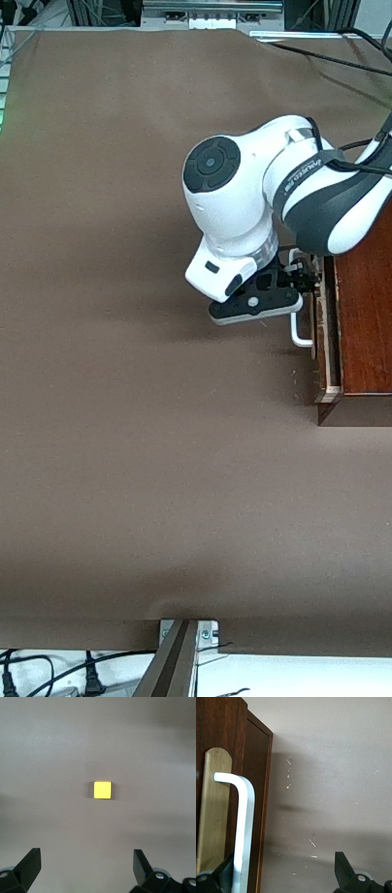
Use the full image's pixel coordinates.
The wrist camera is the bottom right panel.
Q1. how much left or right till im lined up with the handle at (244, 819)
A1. Lining my fingers up with the handle at (244, 819) takes a sideways move of 1 inch left.

